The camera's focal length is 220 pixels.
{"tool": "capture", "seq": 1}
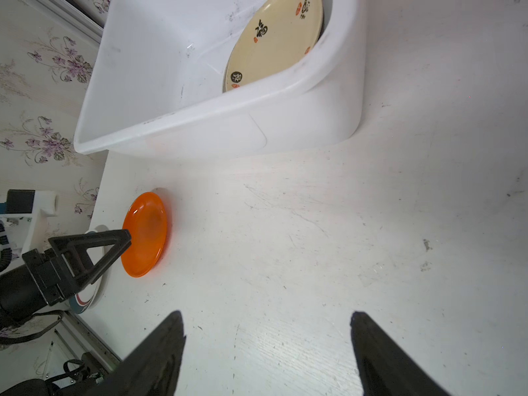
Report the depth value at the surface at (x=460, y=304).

approx. 0.18 m

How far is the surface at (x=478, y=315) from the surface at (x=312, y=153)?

approx. 0.20 m

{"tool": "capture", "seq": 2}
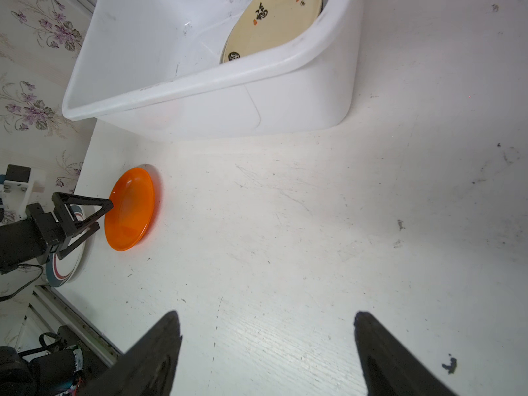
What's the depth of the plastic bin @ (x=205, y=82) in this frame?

approx. 0.18 m

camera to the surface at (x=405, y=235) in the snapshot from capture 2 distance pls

approx. 0.22 m

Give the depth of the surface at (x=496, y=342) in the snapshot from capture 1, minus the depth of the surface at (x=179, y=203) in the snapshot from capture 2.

-0.21 m

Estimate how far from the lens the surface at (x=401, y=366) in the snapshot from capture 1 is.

approx. 0.06 m

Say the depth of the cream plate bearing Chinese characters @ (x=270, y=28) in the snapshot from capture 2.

approx. 0.30 m

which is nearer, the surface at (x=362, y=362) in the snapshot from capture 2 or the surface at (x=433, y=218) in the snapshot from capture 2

the surface at (x=362, y=362) in the snapshot from capture 2

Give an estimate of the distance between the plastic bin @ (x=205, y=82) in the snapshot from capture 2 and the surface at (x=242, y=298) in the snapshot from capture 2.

approx. 0.24 m

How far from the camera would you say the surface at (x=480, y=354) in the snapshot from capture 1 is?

approx. 0.17 m

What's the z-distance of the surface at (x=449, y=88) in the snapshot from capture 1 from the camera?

approx. 0.21 m

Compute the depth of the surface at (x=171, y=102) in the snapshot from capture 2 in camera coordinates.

approx. 0.24 m

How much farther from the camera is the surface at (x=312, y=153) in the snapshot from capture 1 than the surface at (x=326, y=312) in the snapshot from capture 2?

0.04 m

